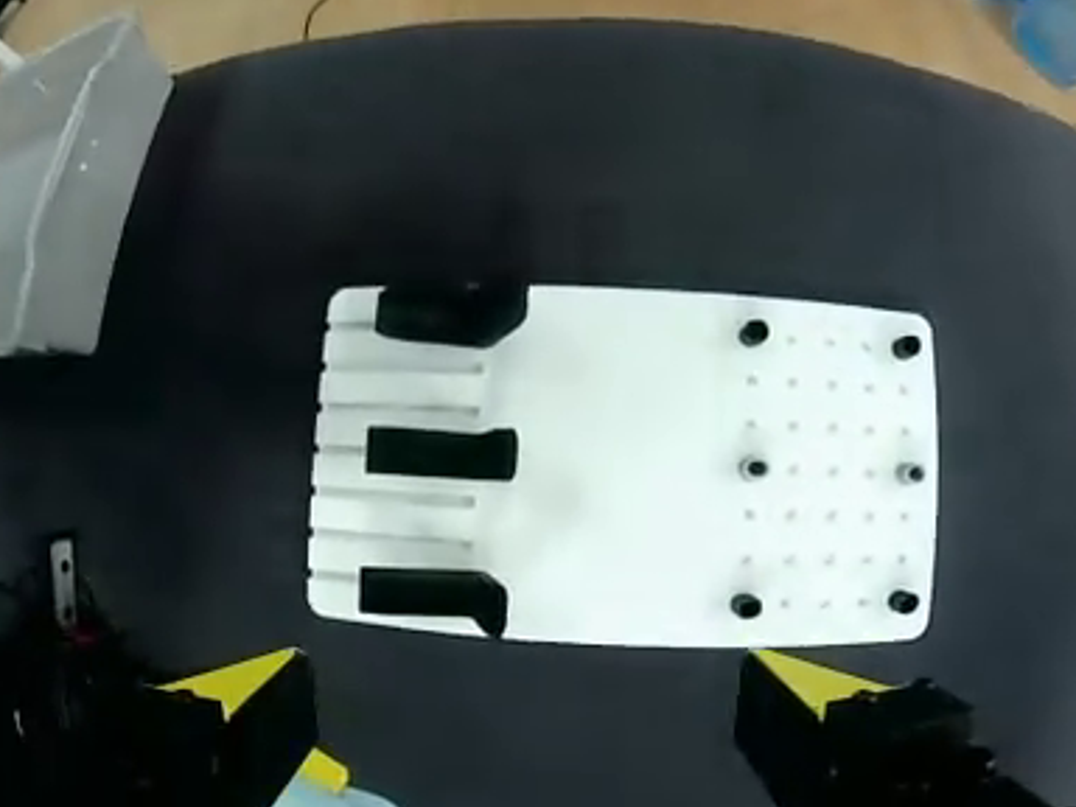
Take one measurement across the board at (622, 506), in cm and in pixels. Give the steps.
Physical size ≈ 15.8 cm
Opposite edges: (617, 646), (632, 290)
Apparent size = √((632 - 617)² + (646 - 290)²) = 356 px
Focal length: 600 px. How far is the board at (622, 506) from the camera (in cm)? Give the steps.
Distance = focal length · physical size / apparent size = 600 · 15.8 / 356 = 26.6 cm
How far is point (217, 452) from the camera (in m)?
0.278
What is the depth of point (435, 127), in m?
0.284
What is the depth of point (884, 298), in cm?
25.4
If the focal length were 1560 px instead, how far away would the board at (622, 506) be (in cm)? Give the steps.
Distance = focal length · physical size / apparent size = 1560 · 15.8 / 356 = 69.2 cm
